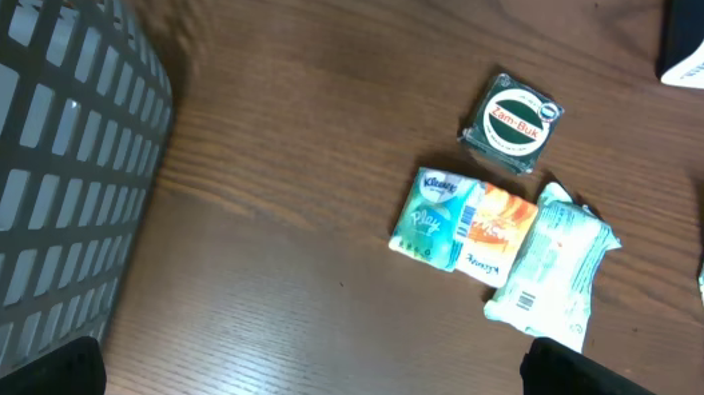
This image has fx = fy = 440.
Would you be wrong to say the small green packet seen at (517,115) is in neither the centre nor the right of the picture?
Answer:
yes
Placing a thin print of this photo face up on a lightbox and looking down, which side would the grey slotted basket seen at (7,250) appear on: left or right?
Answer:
left
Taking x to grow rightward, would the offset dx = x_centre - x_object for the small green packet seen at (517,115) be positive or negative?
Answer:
negative
